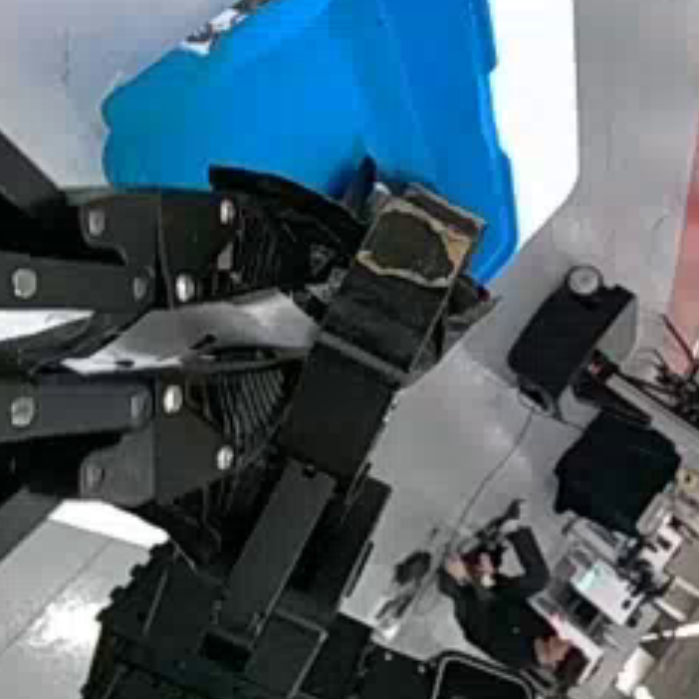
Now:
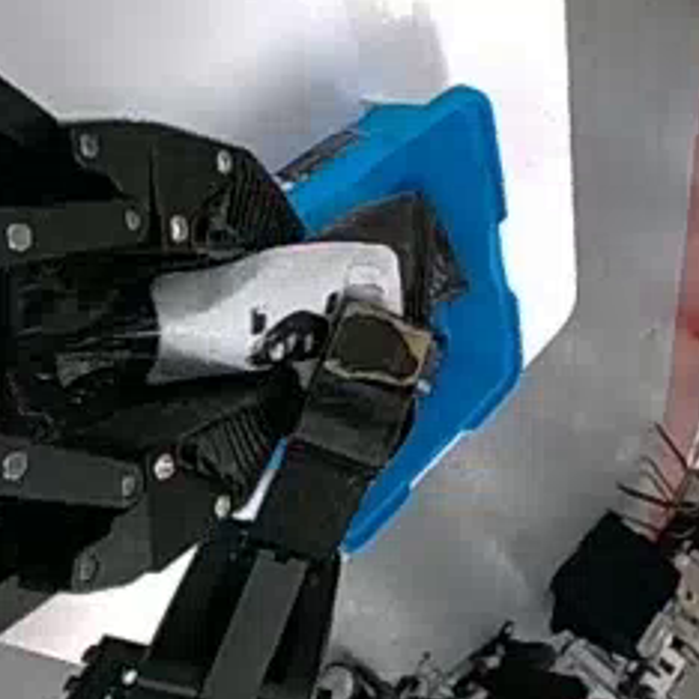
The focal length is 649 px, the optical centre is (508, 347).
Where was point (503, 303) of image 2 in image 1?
[495, 166]
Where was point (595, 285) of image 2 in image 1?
[603, 172]
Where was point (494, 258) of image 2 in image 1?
[484, 112]
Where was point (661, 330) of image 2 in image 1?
[670, 218]
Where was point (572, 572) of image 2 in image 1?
[576, 455]
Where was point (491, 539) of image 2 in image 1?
[496, 424]
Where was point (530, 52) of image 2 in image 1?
out of view
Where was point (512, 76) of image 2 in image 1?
out of view
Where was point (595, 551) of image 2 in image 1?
[599, 436]
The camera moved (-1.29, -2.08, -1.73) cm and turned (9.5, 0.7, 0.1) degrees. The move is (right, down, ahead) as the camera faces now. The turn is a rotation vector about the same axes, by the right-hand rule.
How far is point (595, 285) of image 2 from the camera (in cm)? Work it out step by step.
Match in image 1: (603, 172)
Lens distortion: small
Corrected for the turn = (603, 172) rotated by (-9.5, -0.7, -0.1) degrees = (592, 284)
Disparity in x = 592 - 595 = -3 px, too small to triangulate
Estimated depth ≈ 280.8 cm
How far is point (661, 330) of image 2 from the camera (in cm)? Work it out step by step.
Match in image 1: (670, 218)
Lens distortion: small
Corrected for the turn = (670, 218) rotated by (-9.5, -0.7, -0.1) degrees = (659, 327)
Disparity in y = 327 - 330 = -3 px, too small to triangulate
Estimated depth ≈ 389.2 cm
